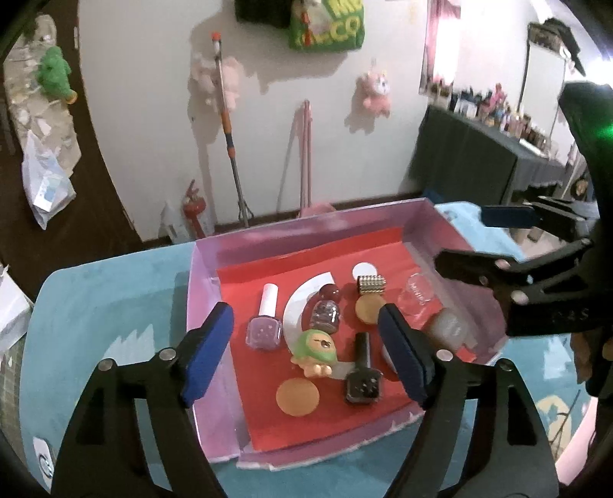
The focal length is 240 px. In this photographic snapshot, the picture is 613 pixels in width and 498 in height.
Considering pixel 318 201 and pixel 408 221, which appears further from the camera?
pixel 318 201

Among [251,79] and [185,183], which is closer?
[251,79]

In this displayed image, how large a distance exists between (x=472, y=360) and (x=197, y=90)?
1.211 meters

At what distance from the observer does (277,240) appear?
0.278 m

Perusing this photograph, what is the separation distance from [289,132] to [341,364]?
110.9cm

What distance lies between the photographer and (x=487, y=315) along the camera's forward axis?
0.712 feet

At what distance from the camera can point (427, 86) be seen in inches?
40.81

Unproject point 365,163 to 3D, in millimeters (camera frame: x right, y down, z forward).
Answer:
(371, -490, 1338)

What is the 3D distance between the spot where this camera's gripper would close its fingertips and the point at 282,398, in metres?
0.112

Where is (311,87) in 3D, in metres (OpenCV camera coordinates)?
(0.035, -0.742, 0.942)

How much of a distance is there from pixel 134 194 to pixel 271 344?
126.4 centimetres

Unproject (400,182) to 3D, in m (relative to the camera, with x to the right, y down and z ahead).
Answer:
(0.677, -0.436, 1.529)

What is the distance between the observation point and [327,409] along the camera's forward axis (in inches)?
7.16

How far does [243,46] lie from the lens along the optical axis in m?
0.717

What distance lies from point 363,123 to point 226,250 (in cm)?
118.3

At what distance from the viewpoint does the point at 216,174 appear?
1129mm

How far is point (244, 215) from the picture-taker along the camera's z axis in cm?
113.1

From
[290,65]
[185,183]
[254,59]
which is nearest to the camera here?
[254,59]

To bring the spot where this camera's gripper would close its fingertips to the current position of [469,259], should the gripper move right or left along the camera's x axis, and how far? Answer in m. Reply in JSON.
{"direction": "right", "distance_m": 0.092}

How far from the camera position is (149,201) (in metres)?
1.096

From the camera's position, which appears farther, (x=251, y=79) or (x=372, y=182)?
(x=372, y=182)

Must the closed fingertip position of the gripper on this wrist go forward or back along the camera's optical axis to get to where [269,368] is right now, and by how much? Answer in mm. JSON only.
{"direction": "forward", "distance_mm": 83}

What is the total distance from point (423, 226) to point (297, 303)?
21.3 cm

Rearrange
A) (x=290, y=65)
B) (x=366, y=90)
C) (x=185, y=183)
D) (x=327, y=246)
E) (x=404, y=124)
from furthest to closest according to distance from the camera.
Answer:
(x=404, y=124), (x=185, y=183), (x=366, y=90), (x=290, y=65), (x=327, y=246)

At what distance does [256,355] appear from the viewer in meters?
0.223

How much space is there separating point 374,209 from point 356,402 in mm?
223

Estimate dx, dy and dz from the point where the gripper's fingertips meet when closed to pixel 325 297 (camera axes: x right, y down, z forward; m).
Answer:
(0.023, 0.022, 0.120)
